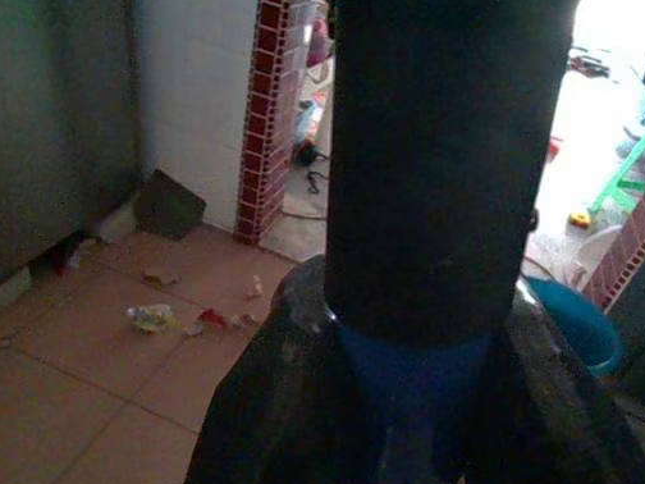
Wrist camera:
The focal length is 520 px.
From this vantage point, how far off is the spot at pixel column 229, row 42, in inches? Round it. around 46 inches
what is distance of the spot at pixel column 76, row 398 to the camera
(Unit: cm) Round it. around 96 centimeters
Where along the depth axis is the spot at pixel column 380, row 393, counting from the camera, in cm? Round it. around 7 centimeters
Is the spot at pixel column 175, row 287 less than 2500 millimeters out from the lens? yes
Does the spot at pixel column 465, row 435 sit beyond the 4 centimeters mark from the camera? yes
